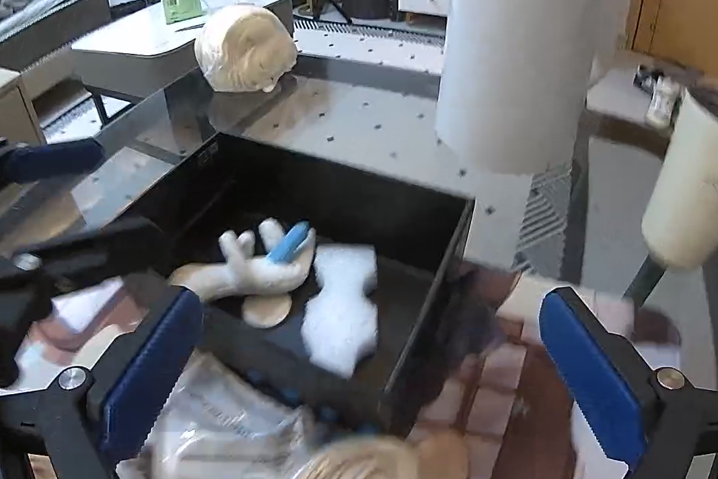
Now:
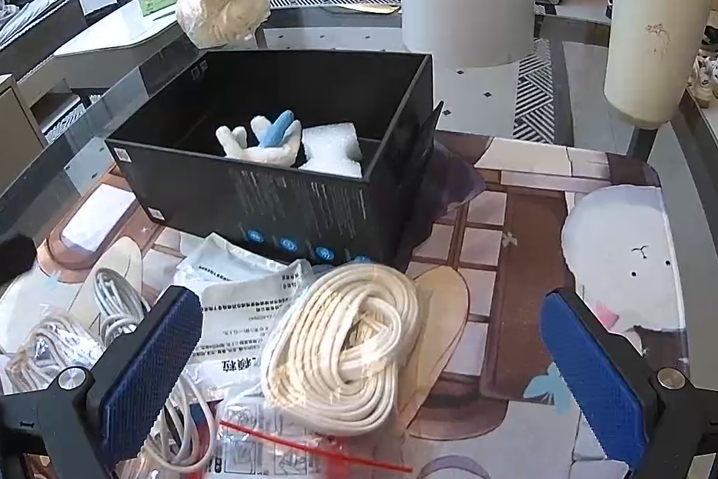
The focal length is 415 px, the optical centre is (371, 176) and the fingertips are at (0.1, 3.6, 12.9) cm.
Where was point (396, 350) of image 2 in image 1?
out of view
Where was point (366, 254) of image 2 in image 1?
[372, 420]
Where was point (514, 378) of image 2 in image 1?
out of view
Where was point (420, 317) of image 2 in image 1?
out of view
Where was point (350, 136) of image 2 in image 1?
[368, 264]
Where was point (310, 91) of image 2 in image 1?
[330, 201]
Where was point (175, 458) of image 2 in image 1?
out of view
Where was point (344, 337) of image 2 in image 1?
out of view
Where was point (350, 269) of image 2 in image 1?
[356, 441]
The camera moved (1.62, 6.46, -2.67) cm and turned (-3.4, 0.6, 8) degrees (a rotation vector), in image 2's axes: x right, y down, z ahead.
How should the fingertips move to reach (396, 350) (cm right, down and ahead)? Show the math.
Same point in image 1: out of view, so can't triangulate
Depth by eye ≈ 15.7 cm
Right of the camera ≈ 1.0 cm
Down from the camera ≈ 7.0 cm
Offset = (right, down, depth) - fingertips = (1.0, 7.0, 15.7) - (0.1, 3.6, 12.9) = (0.9, 3.4, 2.8) cm
Between the fingers? no
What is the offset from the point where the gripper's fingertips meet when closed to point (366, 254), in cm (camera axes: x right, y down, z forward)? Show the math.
Same point in image 1: (372, 420)
Lens distortion: too large to triangulate
Depth by eye ≈ 19.8 cm
Right of the camera = (x - centre x) × depth / focal length = (366 - 371) × 19.8 / 415 = -0.2 cm
Down from the camera = (y - centre y) × depth / focal length = (254 - 176) × 19.8 / 415 = 3.7 cm
Offset = (right, down, depth) - fingertips = (-0.2, 3.7, 19.8) - (0.1, 3.6, 12.9) = (-0.3, 0.1, 6.9) cm
Between the fingers? no
